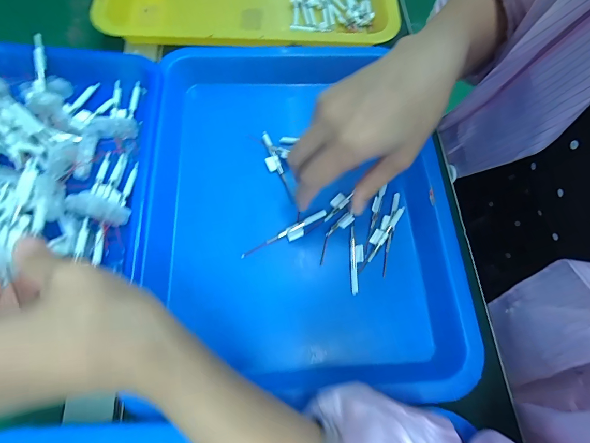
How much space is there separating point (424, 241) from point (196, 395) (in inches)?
9.28

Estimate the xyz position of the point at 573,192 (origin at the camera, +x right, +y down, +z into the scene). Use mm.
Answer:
(183, -19, 211)

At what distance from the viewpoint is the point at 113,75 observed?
1.039 ft

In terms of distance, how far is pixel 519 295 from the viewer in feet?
0.812

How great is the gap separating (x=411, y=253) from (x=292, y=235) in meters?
0.114

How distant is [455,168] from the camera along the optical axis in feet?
1.058

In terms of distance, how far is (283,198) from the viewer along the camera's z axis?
30.9cm

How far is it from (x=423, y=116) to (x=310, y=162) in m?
0.077

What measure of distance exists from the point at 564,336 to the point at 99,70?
1.429 ft

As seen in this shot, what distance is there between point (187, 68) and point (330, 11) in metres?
0.192

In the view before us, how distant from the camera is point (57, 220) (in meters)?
0.250

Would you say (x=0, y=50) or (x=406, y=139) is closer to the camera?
(x=406, y=139)

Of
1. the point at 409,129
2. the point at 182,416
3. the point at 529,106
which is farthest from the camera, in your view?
the point at 529,106

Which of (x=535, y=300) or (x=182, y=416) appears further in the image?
(x=535, y=300)

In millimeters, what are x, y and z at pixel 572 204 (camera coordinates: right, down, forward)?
(183, -11, 212)

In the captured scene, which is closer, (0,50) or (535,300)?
(535,300)

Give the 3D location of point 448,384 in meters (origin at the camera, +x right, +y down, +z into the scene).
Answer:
(0.109, 0.115, 0.227)

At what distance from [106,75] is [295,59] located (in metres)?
0.189

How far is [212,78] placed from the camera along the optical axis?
0.342 m

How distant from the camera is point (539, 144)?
227mm

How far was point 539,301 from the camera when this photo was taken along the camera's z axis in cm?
23.1

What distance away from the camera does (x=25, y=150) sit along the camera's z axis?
0.855ft

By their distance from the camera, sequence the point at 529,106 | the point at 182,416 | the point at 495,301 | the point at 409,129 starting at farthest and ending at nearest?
the point at 495,301 → the point at 529,106 → the point at 409,129 → the point at 182,416
